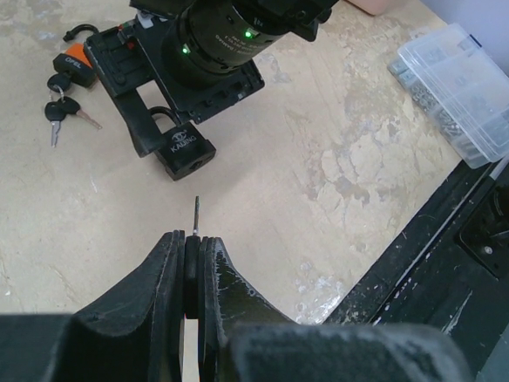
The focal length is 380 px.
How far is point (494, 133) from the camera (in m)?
0.508
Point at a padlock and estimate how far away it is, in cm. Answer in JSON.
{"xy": [186, 148], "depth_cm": 40.8}
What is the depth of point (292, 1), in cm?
18.9
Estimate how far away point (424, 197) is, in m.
0.483
